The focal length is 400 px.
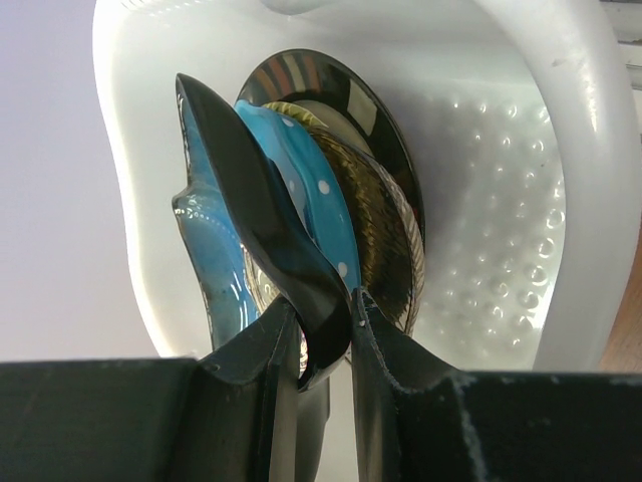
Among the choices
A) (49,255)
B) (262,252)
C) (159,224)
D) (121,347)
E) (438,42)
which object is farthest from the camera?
(121,347)

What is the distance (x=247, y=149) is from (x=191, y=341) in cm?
25.0

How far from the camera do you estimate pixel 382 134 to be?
22.6cm

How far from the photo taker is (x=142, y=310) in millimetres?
350

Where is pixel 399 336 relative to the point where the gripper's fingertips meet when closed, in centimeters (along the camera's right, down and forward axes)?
(1.9, 0.4, -5.4)

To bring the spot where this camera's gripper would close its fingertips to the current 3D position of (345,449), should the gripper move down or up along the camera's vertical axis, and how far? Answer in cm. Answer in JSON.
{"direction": "down", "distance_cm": 10.6}

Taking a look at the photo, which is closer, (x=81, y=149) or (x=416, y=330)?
(x=416, y=330)

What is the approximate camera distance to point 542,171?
0.219 meters

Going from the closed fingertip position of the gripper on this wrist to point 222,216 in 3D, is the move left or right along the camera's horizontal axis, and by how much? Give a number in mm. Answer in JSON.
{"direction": "left", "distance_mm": 43}

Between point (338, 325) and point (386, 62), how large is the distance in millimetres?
205

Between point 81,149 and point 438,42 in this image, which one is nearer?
point 438,42

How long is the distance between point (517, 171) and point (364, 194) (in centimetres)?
9.4

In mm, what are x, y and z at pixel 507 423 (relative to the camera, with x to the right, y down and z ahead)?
(14, 14, 31)

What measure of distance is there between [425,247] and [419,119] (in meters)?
0.090

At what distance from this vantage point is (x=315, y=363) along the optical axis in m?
0.125

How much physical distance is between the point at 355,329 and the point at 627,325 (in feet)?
0.587

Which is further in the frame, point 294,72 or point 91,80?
point 91,80

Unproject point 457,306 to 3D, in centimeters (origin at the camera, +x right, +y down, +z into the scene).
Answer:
(9.2, 4.3, 28.2)

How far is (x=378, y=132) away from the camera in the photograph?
229 mm

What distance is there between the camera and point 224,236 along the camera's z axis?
0.166m

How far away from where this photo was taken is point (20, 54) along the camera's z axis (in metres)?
0.312

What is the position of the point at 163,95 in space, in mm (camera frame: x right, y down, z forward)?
(-125, -114, 296)

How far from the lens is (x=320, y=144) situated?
0.710 feet

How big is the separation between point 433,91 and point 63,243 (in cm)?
38.0

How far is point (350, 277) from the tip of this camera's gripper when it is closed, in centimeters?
5.4

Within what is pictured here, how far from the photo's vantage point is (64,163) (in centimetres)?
36.6

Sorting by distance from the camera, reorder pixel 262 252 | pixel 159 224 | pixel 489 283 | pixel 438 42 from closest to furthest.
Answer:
pixel 262 252 → pixel 438 42 → pixel 489 283 → pixel 159 224
